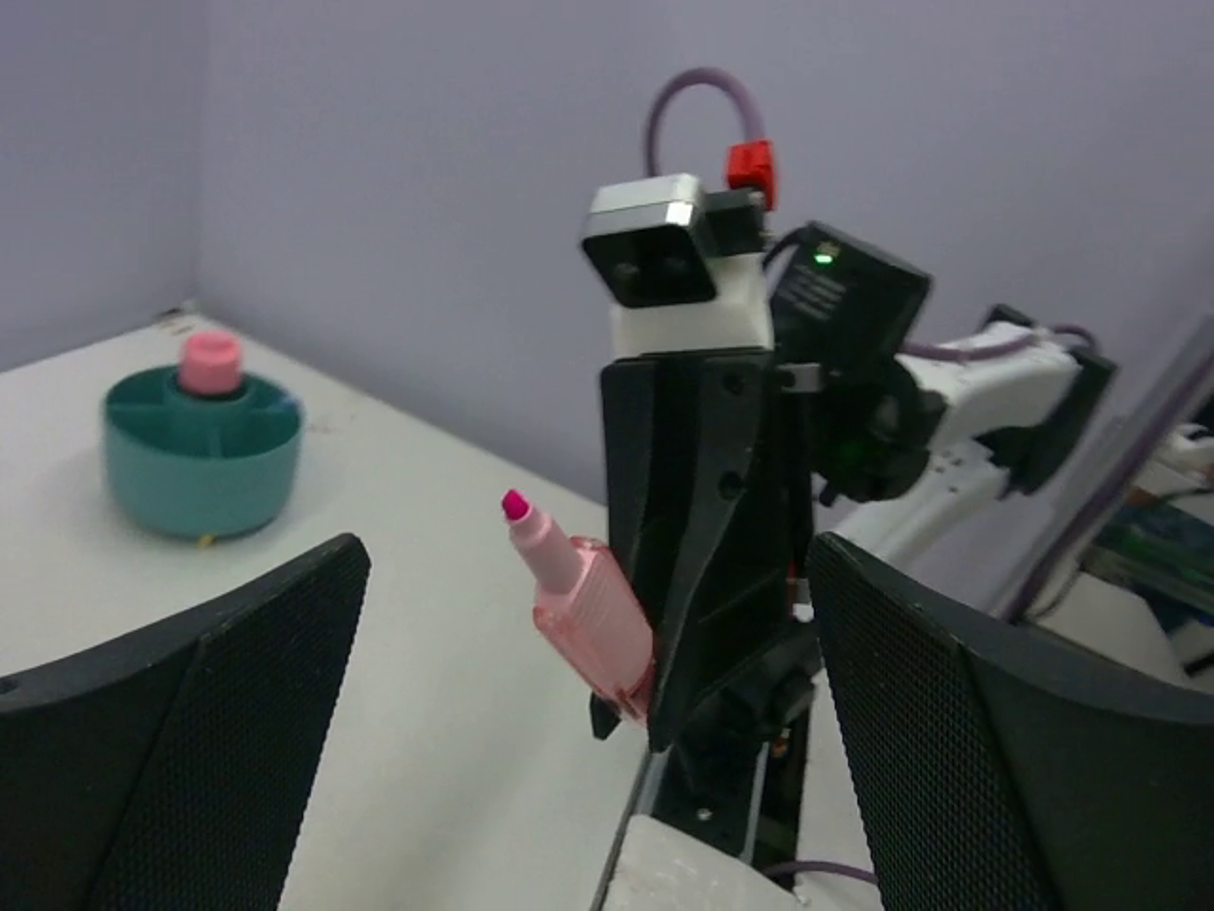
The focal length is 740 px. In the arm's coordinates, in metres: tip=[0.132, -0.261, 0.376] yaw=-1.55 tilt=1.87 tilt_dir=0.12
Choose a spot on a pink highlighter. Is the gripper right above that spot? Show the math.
Pink highlighter: at (588, 612)
Spot straight below the gripper: below the picture
Gap right in the picture: about 0.012 m
Gap up in the picture: about 0.027 m
Picture right, in the arm's axes = (cos(yaw), sin(yaw)) = (cos(-1.55), sin(-1.55)) = (0.021, -1.000)
Picture up, in the arm's axes = (-sin(yaw), cos(yaw)) = (1.000, 0.021)
Move = gap right * picture right + gap up * picture up = 0.012 * (0.021, -1.000) + 0.027 * (1.000, 0.021) = (0.027, -0.011) m
Goal = tip + move = (0.132, -0.261) + (0.027, -0.011) = (0.159, -0.272) m
Length of the move = sqrt(0.027^2 + (-0.011)^2) = 0.029 m
Lined up (within 0.02 m)? 0.029 >= 0.02, so no
